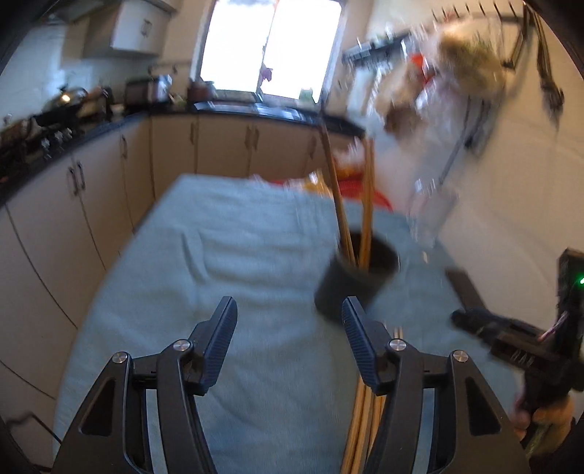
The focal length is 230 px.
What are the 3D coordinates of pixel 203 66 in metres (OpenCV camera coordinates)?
(-0.769, -1.551, 1.405)

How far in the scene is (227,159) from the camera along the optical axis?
137.9cm

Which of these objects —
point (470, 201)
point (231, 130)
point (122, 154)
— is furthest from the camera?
point (231, 130)

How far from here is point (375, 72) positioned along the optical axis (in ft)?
3.564

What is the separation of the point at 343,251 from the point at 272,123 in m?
1.266

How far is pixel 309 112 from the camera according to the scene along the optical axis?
1.653m

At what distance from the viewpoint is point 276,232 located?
0.403 metres

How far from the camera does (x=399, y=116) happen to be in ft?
2.835

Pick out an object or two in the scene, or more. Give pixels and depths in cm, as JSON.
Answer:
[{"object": "blue cloth", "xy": [234, 255], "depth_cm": 33.5}, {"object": "dark cup", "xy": [356, 277], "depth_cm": 22.4}]

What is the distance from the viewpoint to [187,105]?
50.56 inches

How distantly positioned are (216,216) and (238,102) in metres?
1.599

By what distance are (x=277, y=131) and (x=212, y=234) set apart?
115.4 cm

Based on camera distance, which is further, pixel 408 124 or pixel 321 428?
pixel 408 124

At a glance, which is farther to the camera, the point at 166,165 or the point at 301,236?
the point at 166,165

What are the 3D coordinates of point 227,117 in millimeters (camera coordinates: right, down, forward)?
(-391, -781, 1199)

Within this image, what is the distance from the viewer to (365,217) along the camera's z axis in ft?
0.877

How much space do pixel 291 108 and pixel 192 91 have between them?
0.839m

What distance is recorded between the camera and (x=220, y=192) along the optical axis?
476mm
